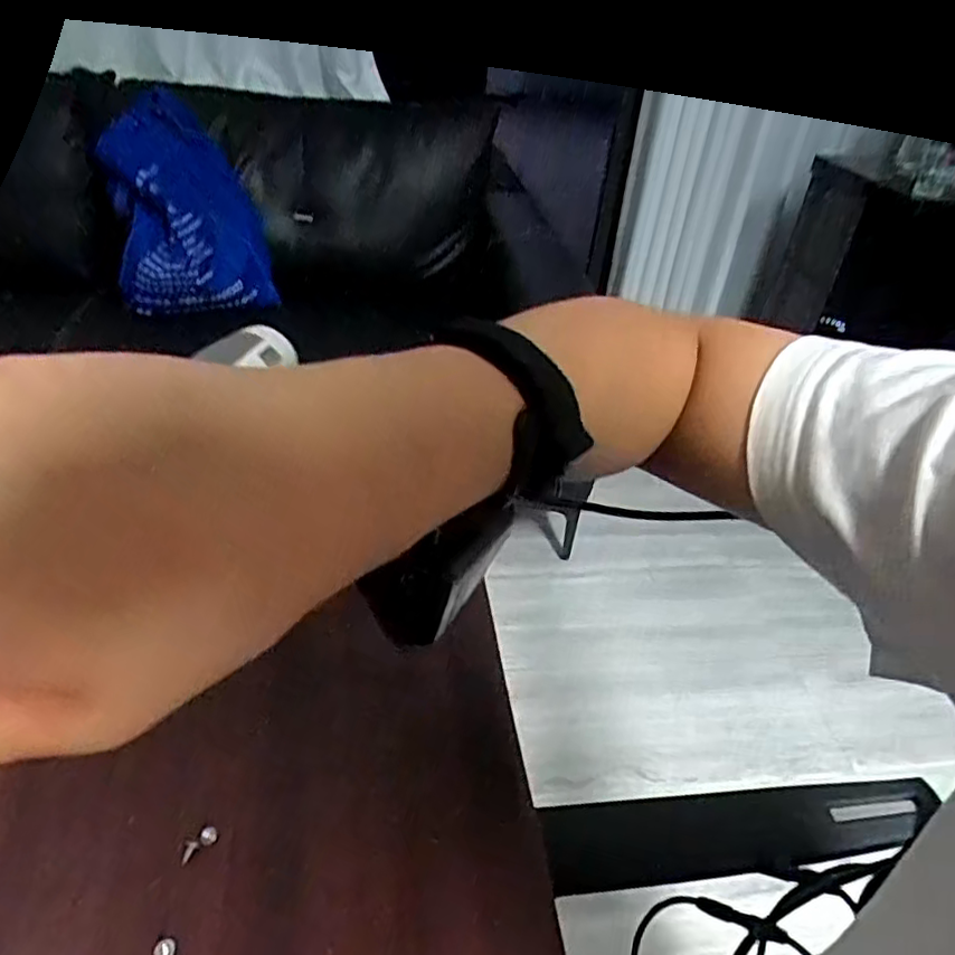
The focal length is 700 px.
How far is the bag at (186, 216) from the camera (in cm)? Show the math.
Endpoints: (160, 87), (202, 312)
Actual size ≈ 43.5 cm
Apparent size = √((202 - 160)² + (312 - 87)²) = 229 px
Depth = focal length · actual size / apparent size = 700 · 43.5 / 229 = 133.0 cm
